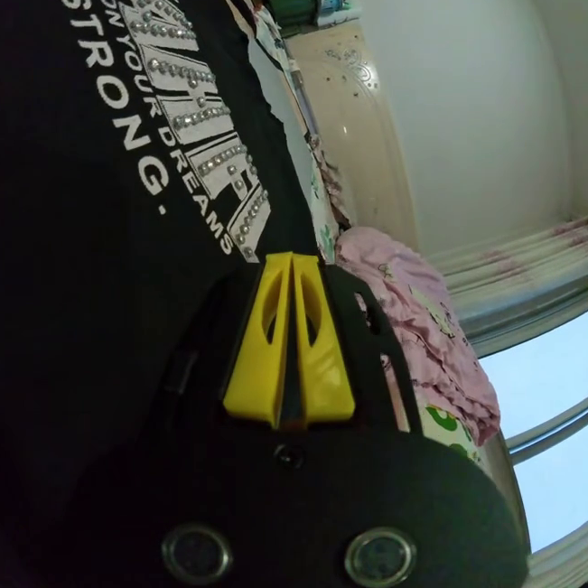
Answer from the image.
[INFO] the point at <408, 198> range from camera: 2837 millimetres
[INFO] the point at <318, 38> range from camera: 1771 millimetres
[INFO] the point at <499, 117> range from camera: 1967 millimetres
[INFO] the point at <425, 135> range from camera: 2332 millimetres
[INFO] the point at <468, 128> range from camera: 2163 millimetres
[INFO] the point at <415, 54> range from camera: 1759 millimetres
